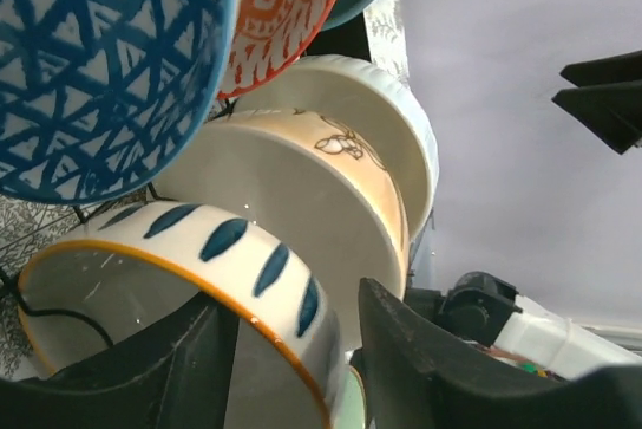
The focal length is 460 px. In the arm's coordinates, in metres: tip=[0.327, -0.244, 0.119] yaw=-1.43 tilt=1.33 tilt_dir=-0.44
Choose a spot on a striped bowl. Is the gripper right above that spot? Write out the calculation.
Striped bowl: pixel (250, 252)
Where the gripper would land: (156, 281)
Gap right in the image ≈ -0.025 m, after correcting for the viewing angle (in raw pixels, the point is right of the landing spot)
Gap up in the image ≈ 0.011 m
Image right, in the arm's axes = (cos(yaw), sin(yaw)) = (cos(-1.43), sin(-1.43)) = (0.140, -0.990)
Image up, in the arm's axes = (-sin(yaw), cos(yaw)) = (0.990, 0.140)
Move = gap right · image right + gap up · image up = -0.025 · (0.140, -0.990) + 0.011 · (0.990, 0.140) = (0.007, 0.026) m
Goal = tip + move = (0.327, -0.244) + (0.007, 0.026) = (0.334, -0.218) m
Distance to move = √(0.007² + 0.026²) = 0.027 m
Lined up (within 0.02 m)? 0.027 ≥ 0.02, so no
